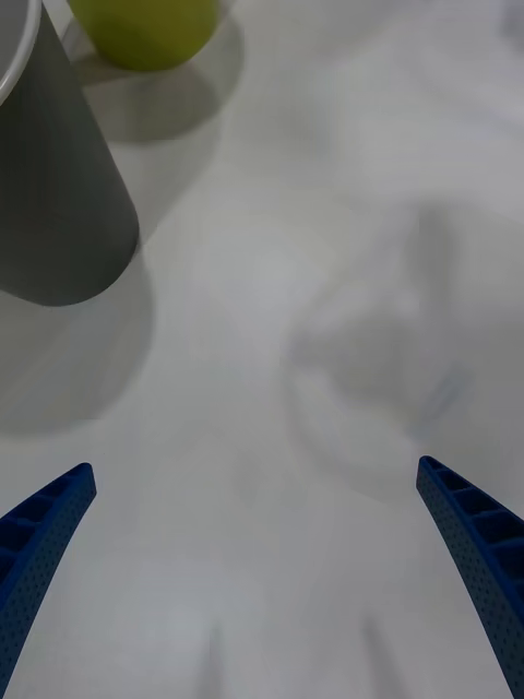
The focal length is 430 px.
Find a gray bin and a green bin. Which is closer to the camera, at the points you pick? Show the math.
Gray bin: at (56, 198), depth ~ 29.3 cm
Green bin: at (147, 27), depth ~ 43.2 cm
Comparison: 29.3 < 43.2
Answer: gray bin
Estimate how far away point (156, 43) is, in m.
0.45
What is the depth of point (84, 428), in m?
0.40
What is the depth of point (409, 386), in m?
0.39
